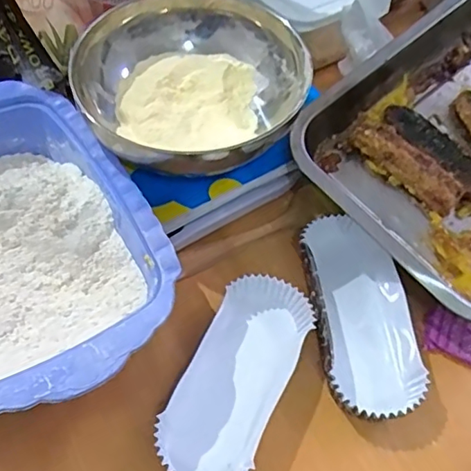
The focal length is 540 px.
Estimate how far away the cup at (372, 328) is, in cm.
38.1
